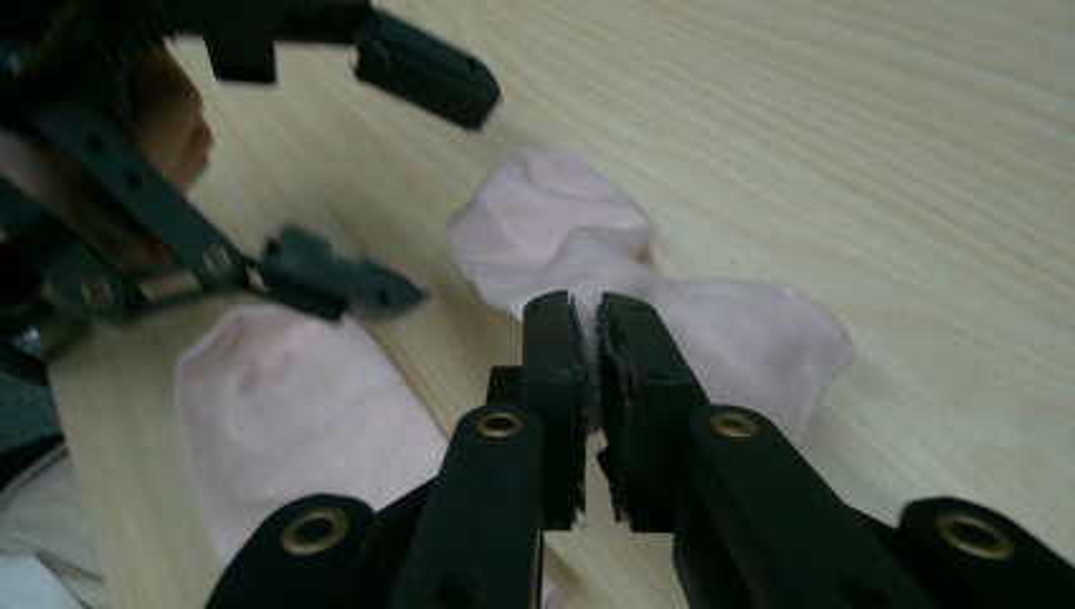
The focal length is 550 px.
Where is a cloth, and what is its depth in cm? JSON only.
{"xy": [551, 232], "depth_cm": 18.9}
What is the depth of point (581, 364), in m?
0.08
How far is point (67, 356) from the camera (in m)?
0.25
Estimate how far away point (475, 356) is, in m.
0.20
